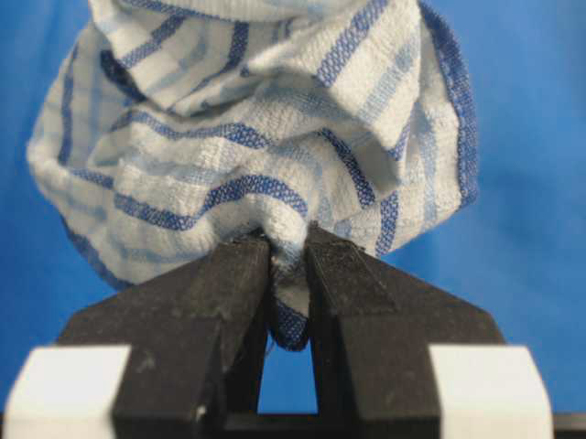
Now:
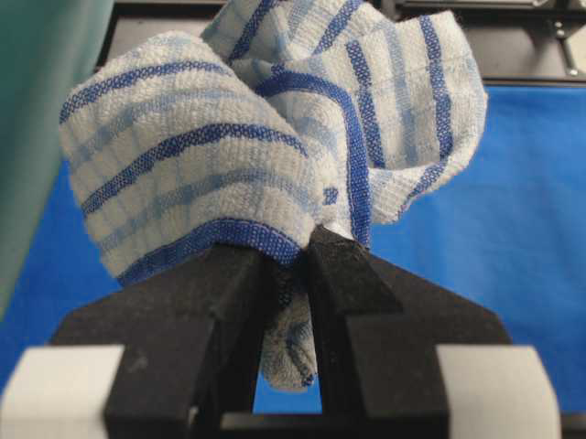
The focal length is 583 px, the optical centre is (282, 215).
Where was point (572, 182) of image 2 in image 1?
out of view
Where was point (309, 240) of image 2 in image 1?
moved
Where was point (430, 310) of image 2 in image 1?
on the gripper
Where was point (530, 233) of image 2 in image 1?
[531, 45]
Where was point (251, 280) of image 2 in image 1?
on the gripper
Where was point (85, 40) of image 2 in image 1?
out of view
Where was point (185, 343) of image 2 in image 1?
on the gripper
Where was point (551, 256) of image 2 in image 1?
[557, 73]
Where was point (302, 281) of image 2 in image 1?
moved
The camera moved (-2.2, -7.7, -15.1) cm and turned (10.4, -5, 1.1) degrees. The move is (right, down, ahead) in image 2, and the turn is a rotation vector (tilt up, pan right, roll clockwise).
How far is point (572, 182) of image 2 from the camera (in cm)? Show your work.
Same point in image 1: out of view, so can't triangulate
Estimated depth ≈ 66.5 cm
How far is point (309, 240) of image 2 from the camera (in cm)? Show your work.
Same point in image 1: it moved, so can't triangulate
Estimated depth ≈ 14.0 cm
